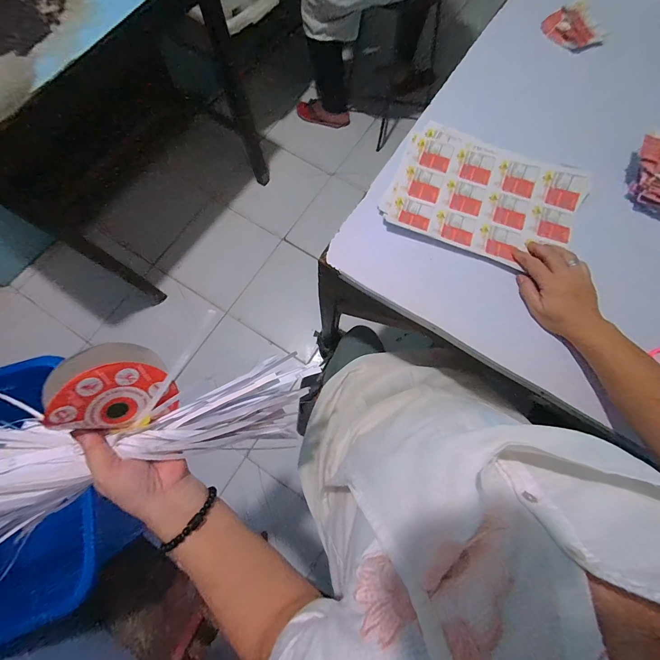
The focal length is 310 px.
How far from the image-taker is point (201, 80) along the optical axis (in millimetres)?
1169

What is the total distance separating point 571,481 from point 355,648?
0.192m

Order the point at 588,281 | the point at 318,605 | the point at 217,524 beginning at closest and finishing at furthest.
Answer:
the point at 318,605, the point at 217,524, the point at 588,281

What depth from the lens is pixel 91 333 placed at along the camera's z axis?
1304 millimetres

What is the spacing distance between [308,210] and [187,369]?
0.887 m

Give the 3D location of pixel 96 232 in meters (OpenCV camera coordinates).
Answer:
(-0.905, -0.379, 1.197)

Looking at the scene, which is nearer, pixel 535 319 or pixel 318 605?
pixel 318 605

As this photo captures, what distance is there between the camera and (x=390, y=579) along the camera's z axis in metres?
0.203

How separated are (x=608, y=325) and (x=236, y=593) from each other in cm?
55.5

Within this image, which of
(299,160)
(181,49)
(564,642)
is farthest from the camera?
(299,160)

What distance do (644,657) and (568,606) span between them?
0.031 m

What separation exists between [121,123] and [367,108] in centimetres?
104.0

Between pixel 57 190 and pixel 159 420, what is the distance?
1.230m

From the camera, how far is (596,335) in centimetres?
40.8

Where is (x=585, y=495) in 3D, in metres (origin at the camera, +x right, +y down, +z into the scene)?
(0.186, 0.121, 0.224)

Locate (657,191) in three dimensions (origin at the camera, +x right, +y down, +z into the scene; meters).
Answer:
(0.520, -0.220, 0.489)

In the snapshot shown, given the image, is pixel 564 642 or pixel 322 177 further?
pixel 322 177

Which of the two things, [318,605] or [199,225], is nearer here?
[318,605]

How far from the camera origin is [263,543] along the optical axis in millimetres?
351

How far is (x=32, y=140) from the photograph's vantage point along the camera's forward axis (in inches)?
39.17

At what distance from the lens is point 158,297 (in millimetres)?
1271

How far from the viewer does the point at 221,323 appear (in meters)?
1.266

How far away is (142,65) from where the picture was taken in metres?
1.067
